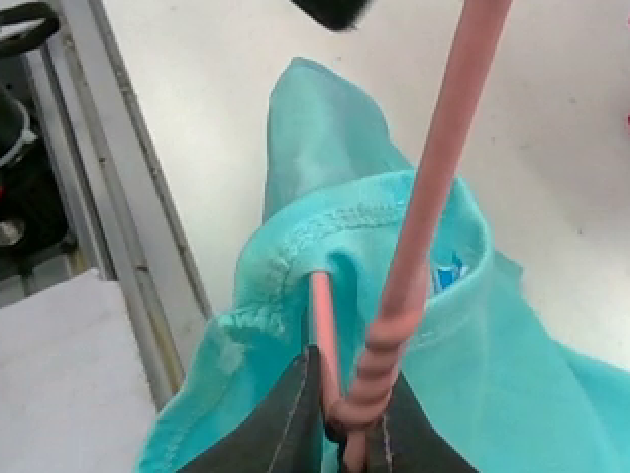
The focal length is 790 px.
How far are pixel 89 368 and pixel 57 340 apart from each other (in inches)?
1.17

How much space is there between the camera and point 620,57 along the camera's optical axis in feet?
1.580

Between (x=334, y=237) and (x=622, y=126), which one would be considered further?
(x=622, y=126)

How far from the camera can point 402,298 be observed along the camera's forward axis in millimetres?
117

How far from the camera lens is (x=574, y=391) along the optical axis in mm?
362

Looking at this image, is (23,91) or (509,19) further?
(23,91)

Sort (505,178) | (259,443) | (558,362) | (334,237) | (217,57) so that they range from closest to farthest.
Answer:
(259,443) → (334,237) → (558,362) → (505,178) → (217,57)

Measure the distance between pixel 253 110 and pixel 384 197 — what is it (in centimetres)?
34.1

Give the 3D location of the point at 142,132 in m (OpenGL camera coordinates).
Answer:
(-0.114, 0.069, -0.545)

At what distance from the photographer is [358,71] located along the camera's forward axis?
0.519 metres

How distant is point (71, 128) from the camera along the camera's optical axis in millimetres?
559

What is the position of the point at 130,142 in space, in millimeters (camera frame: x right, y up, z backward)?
(-121, 61, -538)

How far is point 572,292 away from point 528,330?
0.036 meters

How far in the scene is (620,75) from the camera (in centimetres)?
47.4

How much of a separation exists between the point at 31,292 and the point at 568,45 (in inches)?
14.23

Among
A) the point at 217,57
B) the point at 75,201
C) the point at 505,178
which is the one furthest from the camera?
the point at 217,57

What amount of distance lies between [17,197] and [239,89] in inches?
6.10

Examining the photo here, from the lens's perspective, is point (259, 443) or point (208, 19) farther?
point (208, 19)

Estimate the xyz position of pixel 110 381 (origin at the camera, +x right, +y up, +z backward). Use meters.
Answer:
(-0.109, -0.078, -0.431)

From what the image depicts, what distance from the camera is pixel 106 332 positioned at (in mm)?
449

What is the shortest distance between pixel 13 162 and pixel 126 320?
14.2 cm

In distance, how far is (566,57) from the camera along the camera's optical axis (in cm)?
49.1

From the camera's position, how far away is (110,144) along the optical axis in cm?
54.2
